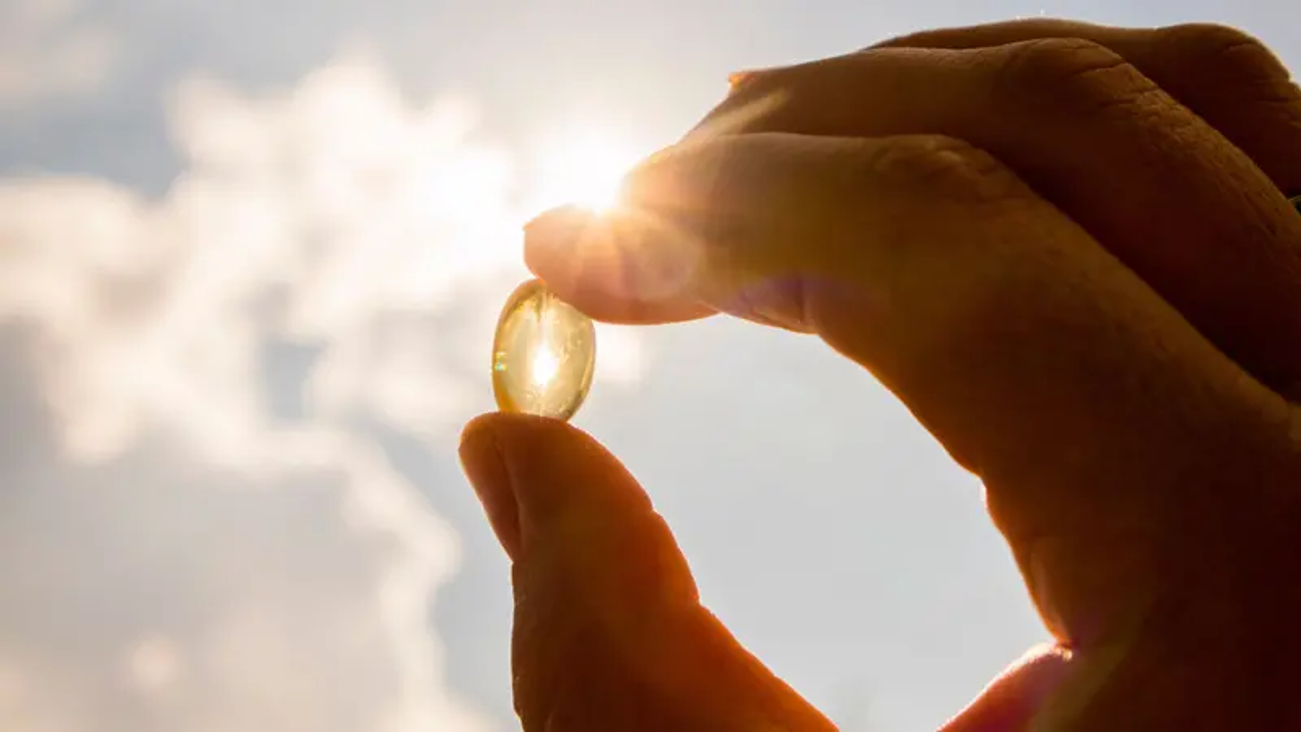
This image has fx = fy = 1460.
Could you estimate how far the yellow softgel capsule @ (542, 353) is from the camera?
=> 16 cm
Where along the depth axis is pixel (605, 503), counting from the camera?
=> 12 cm
What's the depth to pixel (996, 199)?
=> 11 cm
From the camera, how far is pixel (1109, 77)?
=> 12 cm
How far back from the lens is pixel (1064, 113)?
=> 12 cm
how far is it the yellow softgel capsule @ (542, 353) to pixel (1064, 113)
=> 7 cm
